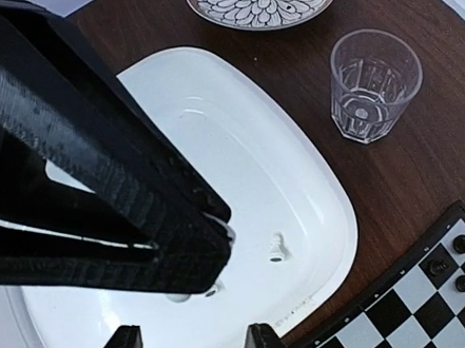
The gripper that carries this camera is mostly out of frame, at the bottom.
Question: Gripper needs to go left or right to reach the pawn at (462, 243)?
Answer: right

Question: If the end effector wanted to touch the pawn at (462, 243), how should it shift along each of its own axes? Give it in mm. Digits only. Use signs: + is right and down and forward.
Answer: (247, 90, 135)

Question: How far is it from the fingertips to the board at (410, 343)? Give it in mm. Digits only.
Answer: 261

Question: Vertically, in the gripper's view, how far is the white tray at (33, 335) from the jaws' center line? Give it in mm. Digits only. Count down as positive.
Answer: 229

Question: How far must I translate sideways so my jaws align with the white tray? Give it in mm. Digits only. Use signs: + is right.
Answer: -170

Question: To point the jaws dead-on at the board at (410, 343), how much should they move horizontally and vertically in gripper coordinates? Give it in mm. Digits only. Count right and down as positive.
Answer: (189, 158)

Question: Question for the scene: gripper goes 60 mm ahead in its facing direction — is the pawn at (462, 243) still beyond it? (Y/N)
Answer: Y

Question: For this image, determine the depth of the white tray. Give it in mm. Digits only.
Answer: 329

